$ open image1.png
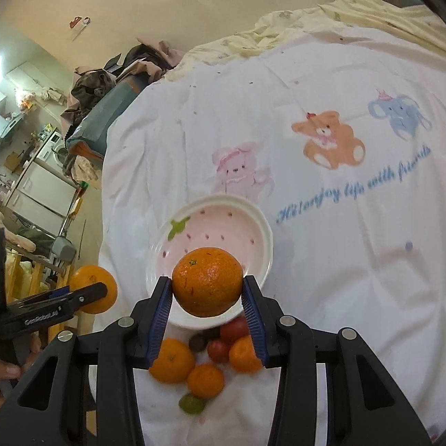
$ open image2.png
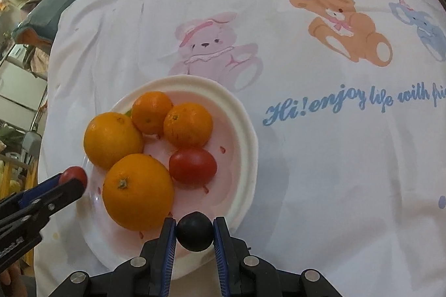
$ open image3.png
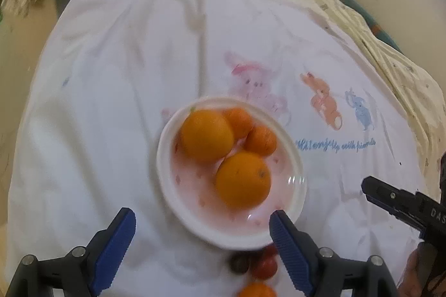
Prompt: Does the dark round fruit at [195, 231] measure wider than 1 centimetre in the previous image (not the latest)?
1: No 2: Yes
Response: 2

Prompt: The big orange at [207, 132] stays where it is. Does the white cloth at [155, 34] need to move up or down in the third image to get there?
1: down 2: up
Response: 1

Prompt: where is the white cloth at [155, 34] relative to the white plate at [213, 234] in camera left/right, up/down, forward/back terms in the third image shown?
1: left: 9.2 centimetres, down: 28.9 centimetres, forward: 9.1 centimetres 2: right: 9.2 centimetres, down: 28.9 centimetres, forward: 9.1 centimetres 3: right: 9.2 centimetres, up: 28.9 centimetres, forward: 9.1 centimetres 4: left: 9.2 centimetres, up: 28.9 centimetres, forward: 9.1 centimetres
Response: 4

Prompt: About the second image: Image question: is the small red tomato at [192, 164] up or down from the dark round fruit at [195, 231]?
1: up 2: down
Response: 1

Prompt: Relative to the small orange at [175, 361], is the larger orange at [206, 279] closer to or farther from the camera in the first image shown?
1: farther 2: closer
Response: 2

